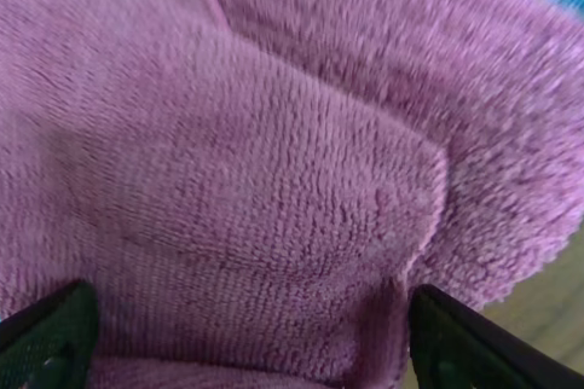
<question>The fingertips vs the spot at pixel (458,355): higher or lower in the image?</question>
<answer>In the image, the fingertips appear higher than the spot at pixel (458,355).</answer>
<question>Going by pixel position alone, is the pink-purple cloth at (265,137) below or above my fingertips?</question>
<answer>In the camera image, the pink-purple cloth at (265,137) is above the fingertips.</answer>
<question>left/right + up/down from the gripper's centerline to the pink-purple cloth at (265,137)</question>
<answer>About 0.4 centimetres to the right and 3.9 centimetres up.</answer>
